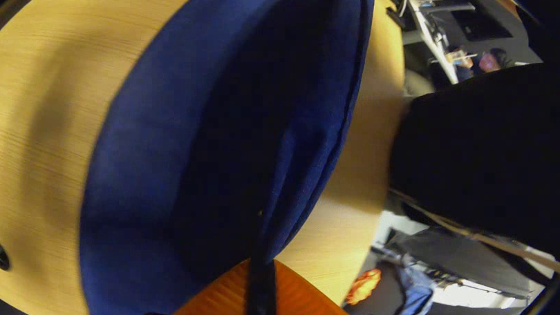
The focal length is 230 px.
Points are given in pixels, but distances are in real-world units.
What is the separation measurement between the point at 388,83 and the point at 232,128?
13.88 inches

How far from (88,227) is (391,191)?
49.6 cm

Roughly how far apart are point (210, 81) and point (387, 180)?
0.378 metres

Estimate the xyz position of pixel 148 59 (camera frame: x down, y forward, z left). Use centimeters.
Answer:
(-10.9, 16.2, 12.0)

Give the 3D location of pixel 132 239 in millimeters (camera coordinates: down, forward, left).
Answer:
(87, 163, 140)

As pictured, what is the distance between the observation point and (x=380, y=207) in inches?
15.98

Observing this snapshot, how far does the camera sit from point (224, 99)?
0.203 m

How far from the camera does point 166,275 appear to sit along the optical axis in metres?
0.178

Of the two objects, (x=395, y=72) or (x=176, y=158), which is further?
(x=395, y=72)

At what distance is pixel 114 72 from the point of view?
149 mm

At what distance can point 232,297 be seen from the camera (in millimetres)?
85

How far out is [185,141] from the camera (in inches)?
7.44

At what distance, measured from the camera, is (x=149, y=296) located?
16.5cm

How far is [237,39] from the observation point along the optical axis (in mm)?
203

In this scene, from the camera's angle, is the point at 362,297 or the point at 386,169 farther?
the point at 362,297

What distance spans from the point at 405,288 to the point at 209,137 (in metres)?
1.040

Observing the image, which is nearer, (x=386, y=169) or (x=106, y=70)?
(x=106, y=70)

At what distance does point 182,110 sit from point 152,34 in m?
0.102

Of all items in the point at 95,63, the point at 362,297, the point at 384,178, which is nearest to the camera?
the point at 95,63

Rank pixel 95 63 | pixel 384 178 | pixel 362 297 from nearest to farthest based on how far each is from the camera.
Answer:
pixel 95 63 → pixel 384 178 → pixel 362 297

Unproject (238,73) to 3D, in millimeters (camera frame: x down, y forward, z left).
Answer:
(-97, 207, 41)

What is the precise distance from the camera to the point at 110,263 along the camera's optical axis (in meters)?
0.147

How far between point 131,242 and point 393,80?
528mm
